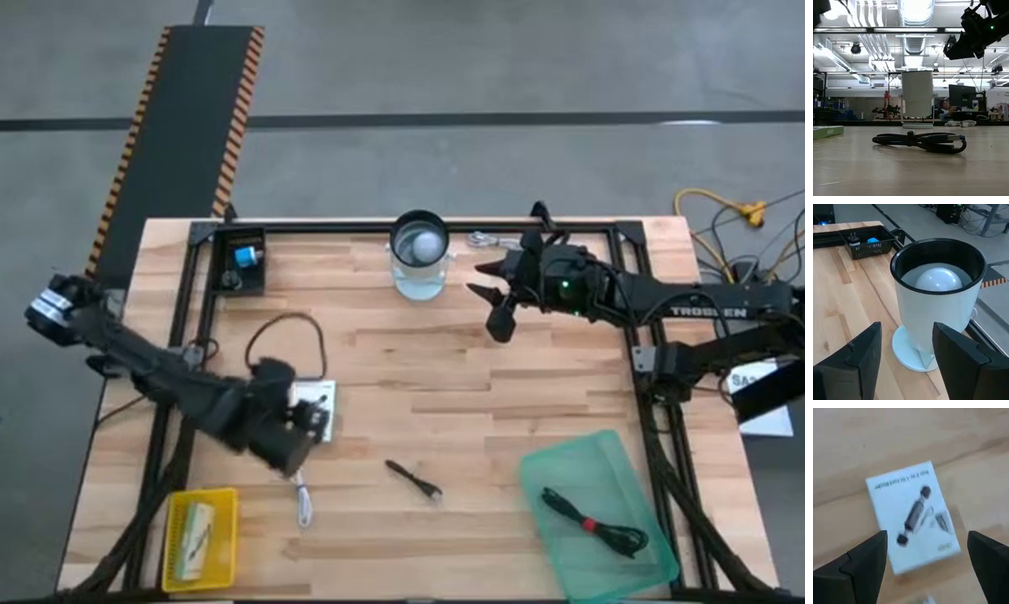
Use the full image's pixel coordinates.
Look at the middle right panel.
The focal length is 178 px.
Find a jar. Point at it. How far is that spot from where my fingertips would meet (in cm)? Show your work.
Where the fingertips would meet: at (911, 331), depth: about 10.9 cm
Jar: at (939, 302), depth: about 17.9 cm
Forward = object depth - fingertip depth = 17.9 - 10.9 = 7.0 cm
Right of the fingertips: about 3.5 cm
Down from the fingertips: about -1.7 cm
Distance = sqrt(forward^2 + right^2 + down^2) = sqrt(7.0^2 + 3.5^2 + (-1.7)^2) = 8.0 cm
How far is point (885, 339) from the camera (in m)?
0.344
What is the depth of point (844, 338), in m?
0.336
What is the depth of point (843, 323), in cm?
36.0
